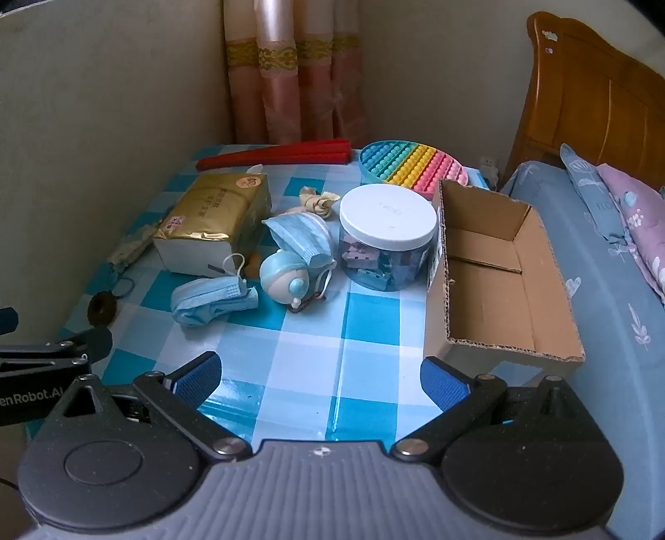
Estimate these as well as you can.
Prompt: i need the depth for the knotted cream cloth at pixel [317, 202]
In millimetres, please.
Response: 374 millimetres

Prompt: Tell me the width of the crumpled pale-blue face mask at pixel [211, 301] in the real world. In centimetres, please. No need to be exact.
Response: 4 centimetres

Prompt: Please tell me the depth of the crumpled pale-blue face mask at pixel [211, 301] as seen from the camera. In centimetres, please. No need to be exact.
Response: 26 centimetres

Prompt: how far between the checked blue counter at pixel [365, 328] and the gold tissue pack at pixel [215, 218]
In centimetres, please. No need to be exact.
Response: 18 centimetres

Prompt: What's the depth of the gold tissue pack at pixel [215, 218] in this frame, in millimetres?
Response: 292 millimetres

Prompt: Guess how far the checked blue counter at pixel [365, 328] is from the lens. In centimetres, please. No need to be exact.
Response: 28 centimetres

